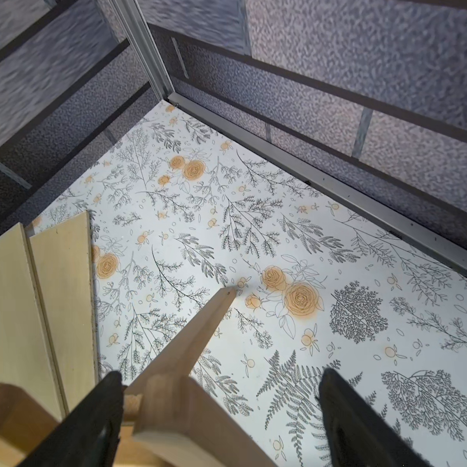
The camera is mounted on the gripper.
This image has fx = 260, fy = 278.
From this vantage point, how far off is the wooden leg at pixel (185, 427)?
=> 7.3 cm.
